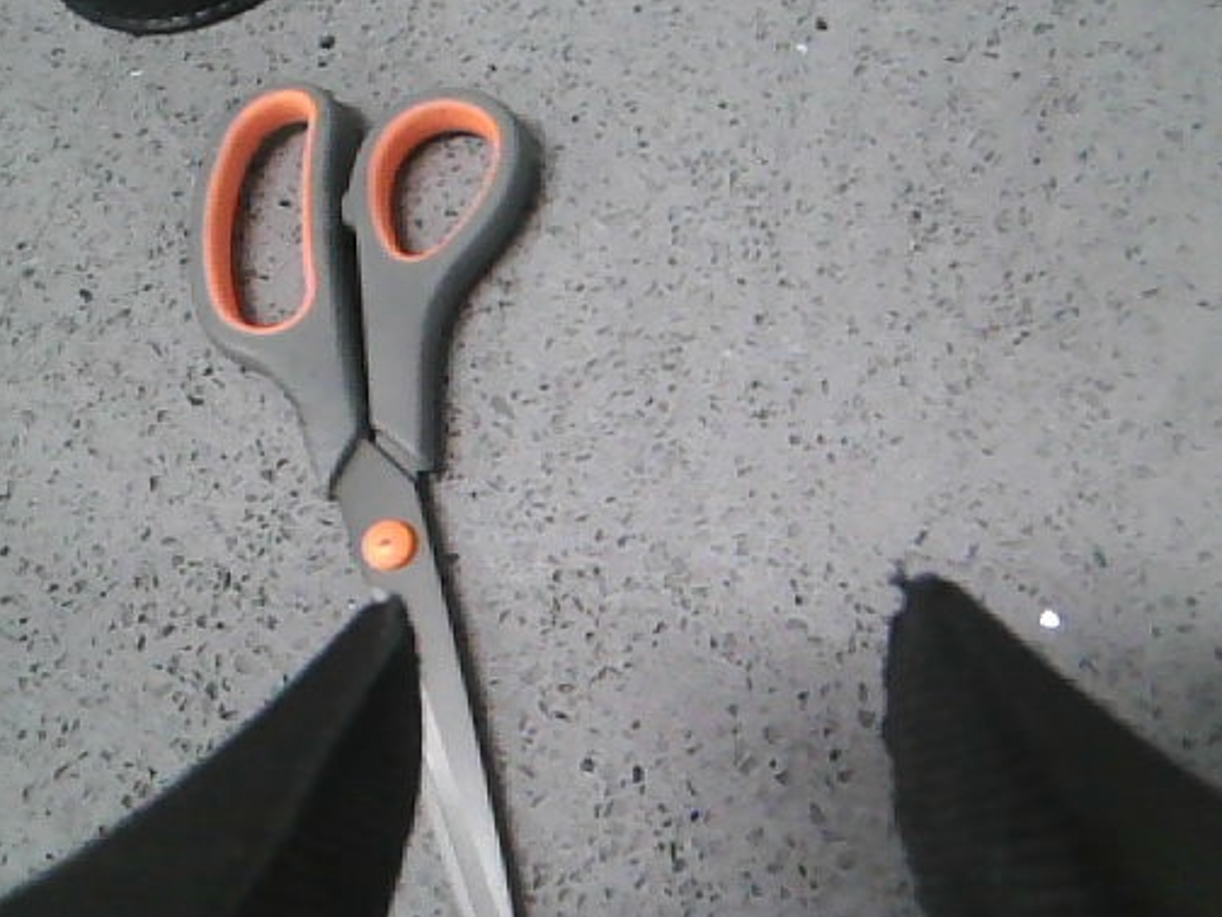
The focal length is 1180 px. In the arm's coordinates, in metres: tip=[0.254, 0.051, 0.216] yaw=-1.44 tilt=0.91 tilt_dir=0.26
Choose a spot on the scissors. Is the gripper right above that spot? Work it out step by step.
Scissors: at (357, 357)
Spot straight below the gripper: (768, 841)
Gap right in the picture: about -0.079 m
Gap up in the picture: about 0.098 m
Picture right, in the arm's axes = (cos(yaw), sin(yaw)) = (cos(-1.44), sin(-1.44)) = (0.130, -0.991)
Picture up, in the arm's axes = (-sin(yaw), cos(yaw)) = (0.991, 0.130)
Move = gap right * picture right + gap up * picture up = -0.079 * (0.130, -0.991) + 0.098 * (0.991, 0.130) = (0.087, 0.091) m
Goal = tip + move = (0.254, 0.051) + (0.087, 0.091) = (0.341, 0.142) m
Length of the move = sqrt(0.087^2 + 0.091^2) = 0.126 m
Lined up (within 0.02 m)? 0.126 >= 0.02, so no
